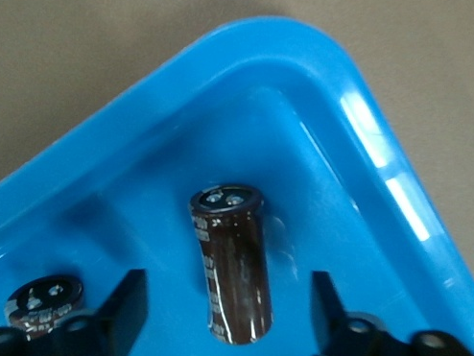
Query: Which way and how far, horizontally and vertically, to line the fingers up with the dark brown capacitor at (x=232, y=270)?
Result: Right 3 millimetres, then up 21 millimetres.
